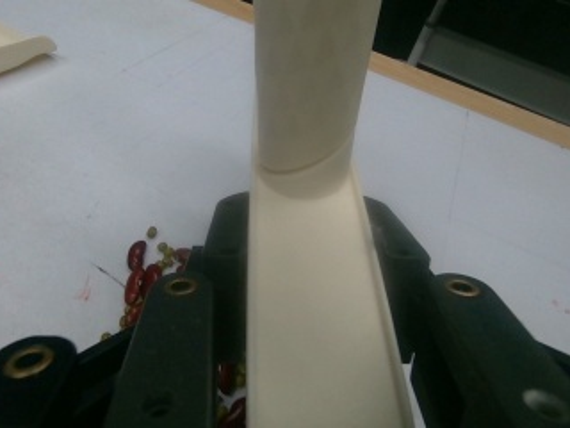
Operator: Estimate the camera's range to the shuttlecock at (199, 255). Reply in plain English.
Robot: This photo doesn't show any shuttlecock.
Operator: Point to any beans.
Robot: (132, 289)
